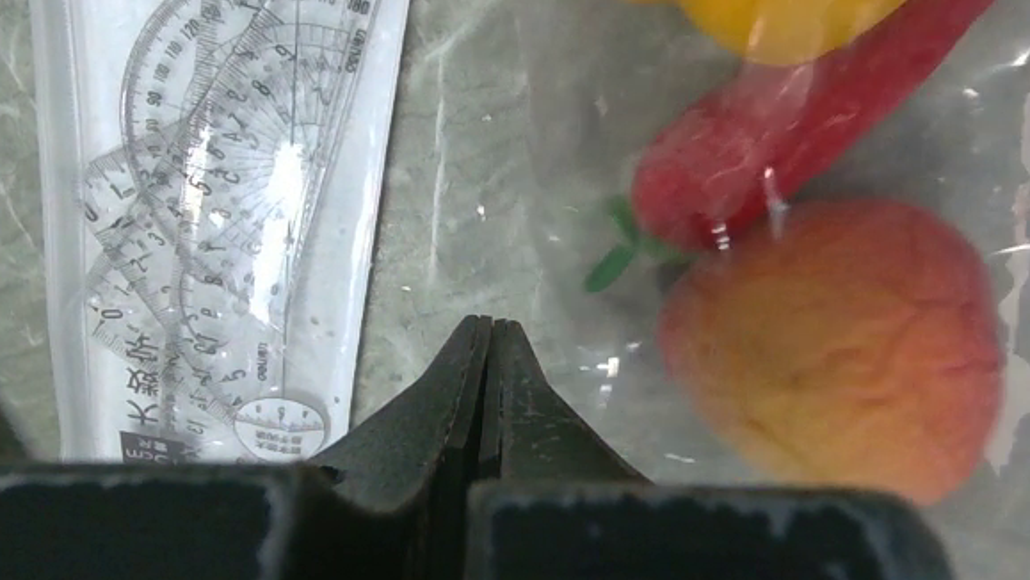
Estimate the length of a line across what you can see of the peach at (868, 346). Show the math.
Physical size ≈ 7.1 cm
Edges: (663, 313), (1002, 368)
Apparent size = √((1002 − 663)² + (368 − 313)²) = 343 px
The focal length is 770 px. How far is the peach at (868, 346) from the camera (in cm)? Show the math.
Distance from the camera = focal length × physical size ÷ apparent size = 770 × 7.1 ÷ 343 = 15.9 cm
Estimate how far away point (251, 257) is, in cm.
19.1
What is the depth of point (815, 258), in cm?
15.6
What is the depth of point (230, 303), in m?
0.197
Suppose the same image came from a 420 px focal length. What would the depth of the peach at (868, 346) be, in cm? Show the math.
Distance from the camera = focal length × physical size ÷ apparent size = 420 × 7.1 ÷ 343 = 8.7 cm
